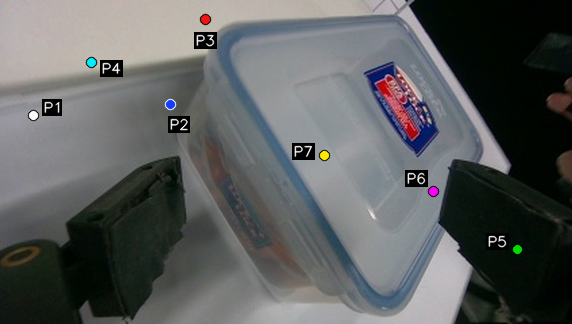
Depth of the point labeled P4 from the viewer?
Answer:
0.128 m
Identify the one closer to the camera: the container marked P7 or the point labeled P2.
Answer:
the container marked P7
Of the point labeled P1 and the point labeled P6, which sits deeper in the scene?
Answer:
the point labeled P6
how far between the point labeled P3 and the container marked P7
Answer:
0.126 m
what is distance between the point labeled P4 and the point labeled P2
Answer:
0.040 m
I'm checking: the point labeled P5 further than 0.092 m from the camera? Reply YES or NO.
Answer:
NO
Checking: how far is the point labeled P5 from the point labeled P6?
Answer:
0.083 m
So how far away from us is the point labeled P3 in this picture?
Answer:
0.178 m
